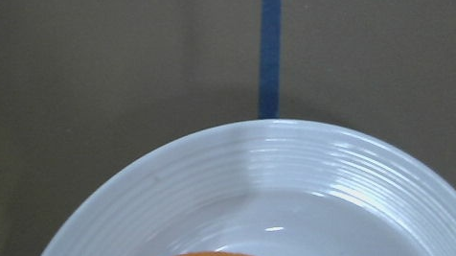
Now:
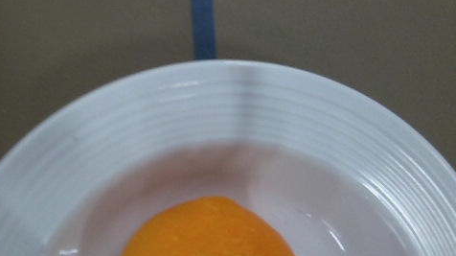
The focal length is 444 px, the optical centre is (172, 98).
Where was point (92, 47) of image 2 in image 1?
[172, 91]
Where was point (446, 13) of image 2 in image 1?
out of view
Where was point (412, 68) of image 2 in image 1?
[455, 131]
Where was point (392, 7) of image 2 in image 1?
[441, 74]
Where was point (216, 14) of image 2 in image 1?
[282, 70]
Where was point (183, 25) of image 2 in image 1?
[252, 78]
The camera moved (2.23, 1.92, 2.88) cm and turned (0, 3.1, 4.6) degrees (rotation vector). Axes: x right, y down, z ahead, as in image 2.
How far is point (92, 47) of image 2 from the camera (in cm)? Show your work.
In image 1: (172, 91)
Lens distortion: small
Corrected for the turn = (172, 91) rotated by (0, -3.1, -4.6) degrees = (147, 92)
Disparity in x = 147 - 92 = 55 px
Pixels from centre = 147 - 172 = -25 px
Depth = (focal length * move right - pixels from centre * move ahead) / disparity = (444 * 2.23 - (-25) * 2.88) / 55 = (990.12 - (-72)) / 55 = 1062.12 / 55 = 19.3 cm
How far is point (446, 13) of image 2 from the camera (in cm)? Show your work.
In image 1: out of view, so can't triangulate
Estimated depth: about 20.3 cm
